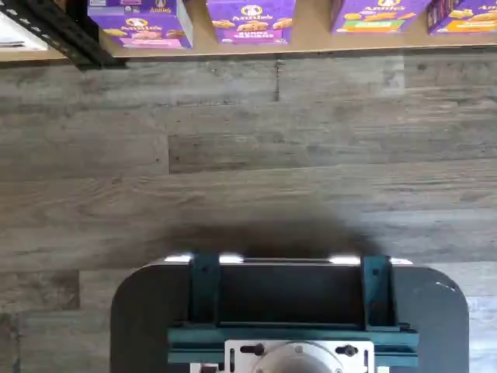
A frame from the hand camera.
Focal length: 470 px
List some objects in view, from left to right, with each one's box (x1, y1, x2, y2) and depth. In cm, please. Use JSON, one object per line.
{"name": "black metal shelf post", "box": [0, 0, 125, 70], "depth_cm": 79.0}
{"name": "purple snack box", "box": [89, 0, 193, 49], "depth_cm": 76.5}
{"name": "purple snack box", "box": [207, 0, 295, 44], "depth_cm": 79.8}

